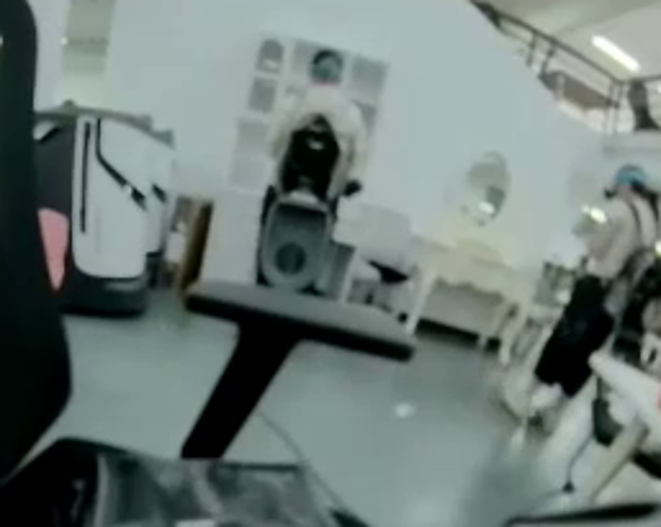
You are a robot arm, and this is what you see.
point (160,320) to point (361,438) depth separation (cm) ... 46
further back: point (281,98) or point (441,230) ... point (441,230)
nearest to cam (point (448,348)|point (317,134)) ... point (317,134)
